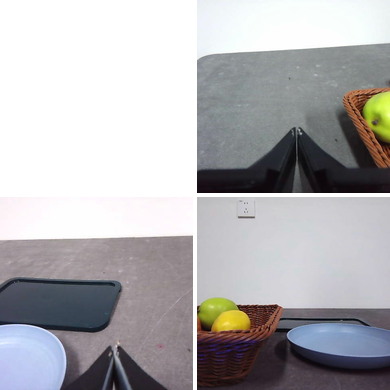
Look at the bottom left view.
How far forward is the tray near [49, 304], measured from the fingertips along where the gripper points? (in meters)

In the pointing direction, the distance still to close between the jaws and the tray near [49, 304] is 0.262 meters.

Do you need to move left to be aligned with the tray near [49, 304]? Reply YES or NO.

YES

